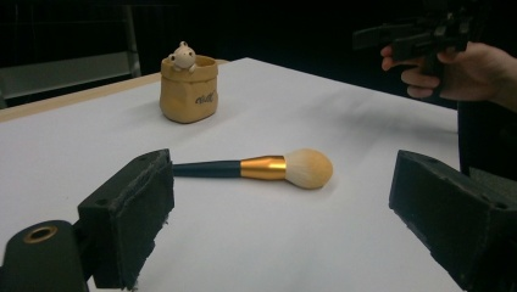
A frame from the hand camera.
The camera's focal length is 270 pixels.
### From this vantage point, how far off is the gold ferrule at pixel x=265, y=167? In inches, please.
Around 11 in.

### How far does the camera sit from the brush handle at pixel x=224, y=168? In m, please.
Around 0.27 m.

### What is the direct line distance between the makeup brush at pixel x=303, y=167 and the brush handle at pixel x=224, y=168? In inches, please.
Around 3 in.

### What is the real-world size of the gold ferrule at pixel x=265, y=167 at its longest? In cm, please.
Around 5 cm.

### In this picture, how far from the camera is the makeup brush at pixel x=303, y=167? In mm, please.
Around 269 mm.

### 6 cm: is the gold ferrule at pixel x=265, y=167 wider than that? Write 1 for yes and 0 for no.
0

